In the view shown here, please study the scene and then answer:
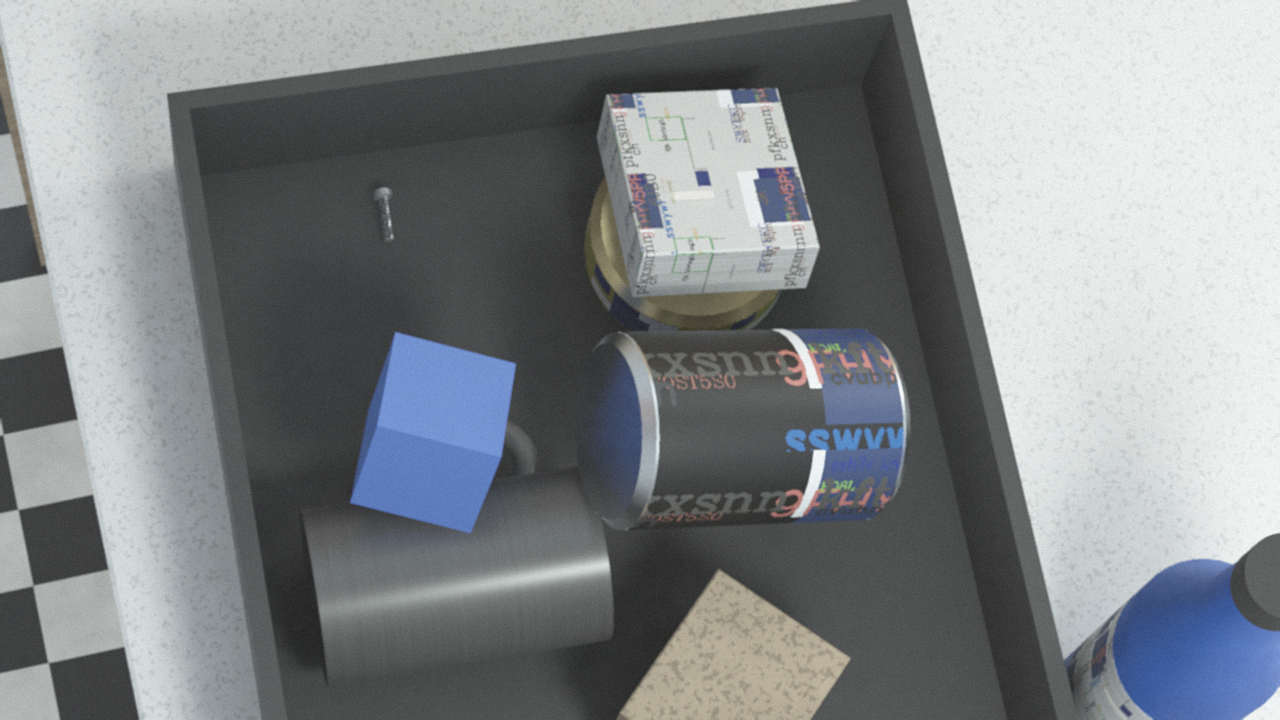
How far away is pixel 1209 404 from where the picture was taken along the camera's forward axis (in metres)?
1.279

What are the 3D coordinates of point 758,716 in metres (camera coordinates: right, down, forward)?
(0.044, 0.133, 1.139)

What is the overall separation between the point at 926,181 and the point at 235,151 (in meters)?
0.280

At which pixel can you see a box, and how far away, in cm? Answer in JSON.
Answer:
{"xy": [706, 192], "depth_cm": 119.8}

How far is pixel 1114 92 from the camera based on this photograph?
4.329 ft

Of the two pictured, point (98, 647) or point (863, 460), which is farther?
point (98, 647)

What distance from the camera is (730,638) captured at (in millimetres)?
1147

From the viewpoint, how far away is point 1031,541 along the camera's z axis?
1173mm

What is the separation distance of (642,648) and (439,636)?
10.0 cm

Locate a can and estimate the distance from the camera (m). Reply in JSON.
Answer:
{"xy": [740, 427], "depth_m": 1.120}

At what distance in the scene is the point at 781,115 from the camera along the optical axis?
4.027ft

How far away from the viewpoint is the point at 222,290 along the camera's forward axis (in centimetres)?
124.6

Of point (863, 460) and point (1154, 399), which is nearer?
point (863, 460)

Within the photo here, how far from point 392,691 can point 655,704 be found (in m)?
0.122

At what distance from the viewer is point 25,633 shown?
1986 mm

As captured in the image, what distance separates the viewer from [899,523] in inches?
49.02

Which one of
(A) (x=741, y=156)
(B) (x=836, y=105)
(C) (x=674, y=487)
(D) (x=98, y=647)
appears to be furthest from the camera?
(D) (x=98, y=647)

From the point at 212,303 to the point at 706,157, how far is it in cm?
20.3

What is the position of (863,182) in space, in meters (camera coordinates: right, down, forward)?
(0.094, -0.075, 1.291)
